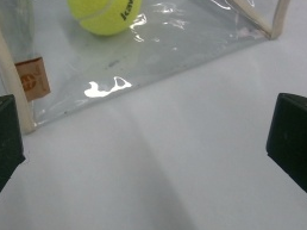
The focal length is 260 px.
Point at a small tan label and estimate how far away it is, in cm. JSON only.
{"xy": [32, 76], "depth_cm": 16.6}
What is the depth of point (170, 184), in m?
0.171
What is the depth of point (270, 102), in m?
0.207
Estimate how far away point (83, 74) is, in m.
0.228
